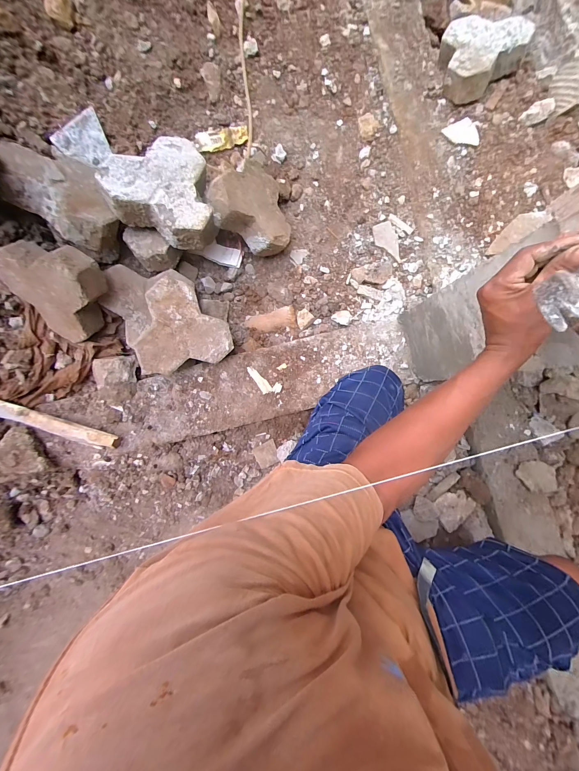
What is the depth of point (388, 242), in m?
0.751
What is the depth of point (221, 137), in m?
0.718
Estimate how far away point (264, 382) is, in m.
0.697
